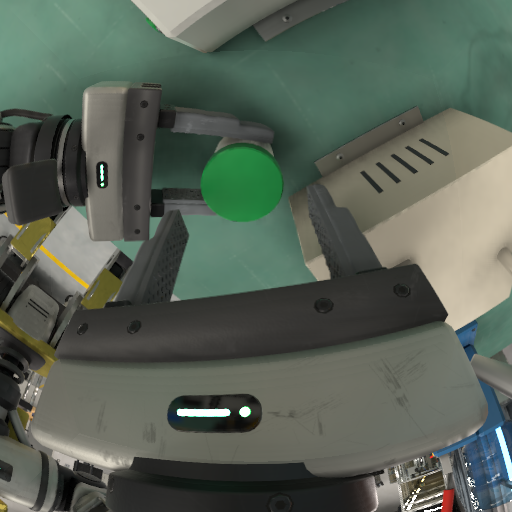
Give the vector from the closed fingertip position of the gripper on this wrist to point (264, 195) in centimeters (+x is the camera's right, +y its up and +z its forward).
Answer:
(1.2, 1.5, 2.4)

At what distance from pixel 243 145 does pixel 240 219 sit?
53 millimetres

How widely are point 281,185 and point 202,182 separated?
0.05 m

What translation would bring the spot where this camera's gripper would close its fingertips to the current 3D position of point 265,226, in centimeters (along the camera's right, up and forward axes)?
(1.7, 0.5, 12.2)

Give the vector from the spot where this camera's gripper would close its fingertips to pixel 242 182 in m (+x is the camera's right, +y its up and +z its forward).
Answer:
(-0.002, 0.022, 0.018)

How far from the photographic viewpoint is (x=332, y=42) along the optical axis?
15.7cm

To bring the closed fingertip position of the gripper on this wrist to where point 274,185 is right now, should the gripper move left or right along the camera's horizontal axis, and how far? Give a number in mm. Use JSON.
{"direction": "right", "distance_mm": 19}

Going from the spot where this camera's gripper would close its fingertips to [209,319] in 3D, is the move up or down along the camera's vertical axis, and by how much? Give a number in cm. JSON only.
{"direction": "down", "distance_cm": 4.2}

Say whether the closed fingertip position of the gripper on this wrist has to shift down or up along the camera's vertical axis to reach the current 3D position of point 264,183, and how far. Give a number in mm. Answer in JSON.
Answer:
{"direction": "up", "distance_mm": 22}

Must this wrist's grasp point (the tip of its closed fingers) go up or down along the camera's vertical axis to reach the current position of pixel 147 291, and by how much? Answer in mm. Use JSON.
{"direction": "down", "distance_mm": 40}

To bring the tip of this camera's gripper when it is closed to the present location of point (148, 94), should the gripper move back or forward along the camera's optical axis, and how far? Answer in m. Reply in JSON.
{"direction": "back", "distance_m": 0.030}

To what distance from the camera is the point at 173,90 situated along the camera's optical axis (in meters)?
0.18

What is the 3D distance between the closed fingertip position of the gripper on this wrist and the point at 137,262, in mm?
68

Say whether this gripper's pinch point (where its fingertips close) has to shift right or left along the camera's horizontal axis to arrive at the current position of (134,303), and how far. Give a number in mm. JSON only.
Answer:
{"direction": "left", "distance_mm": 40}

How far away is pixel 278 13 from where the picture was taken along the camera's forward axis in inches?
5.54

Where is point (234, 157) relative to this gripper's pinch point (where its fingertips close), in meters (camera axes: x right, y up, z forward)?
(-0.007, 0.036, 0.006)

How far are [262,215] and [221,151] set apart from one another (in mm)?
54

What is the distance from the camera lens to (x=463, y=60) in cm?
14.6

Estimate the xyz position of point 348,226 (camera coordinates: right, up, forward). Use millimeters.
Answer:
(38, 12, 104)

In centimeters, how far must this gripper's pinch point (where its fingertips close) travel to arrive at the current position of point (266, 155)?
4.0
